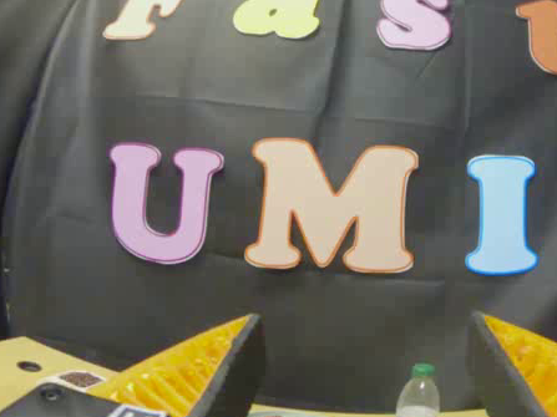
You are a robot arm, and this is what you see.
Say whether the little dish seen at [80, 380] is located less than 35 centimeters from the camera that shot this. Reply YES or NO. -> NO
Say whether point [85, 320] is located less than 40 centimeters from the camera that shot this. Reply YES or NO. -> NO
Say whether point [420, 285] is located less than 60 centimeters from the camera that shot this. Reply YES or NO. -> NO
Say whether point [116, 82] is located less than 200 centimeters from the camera that shot this. Reply YES or NO. -> YES
Say whether point [477, 258] is located less than 120 centimeters from the camera that shot this. Reply YES or NO. -> YES
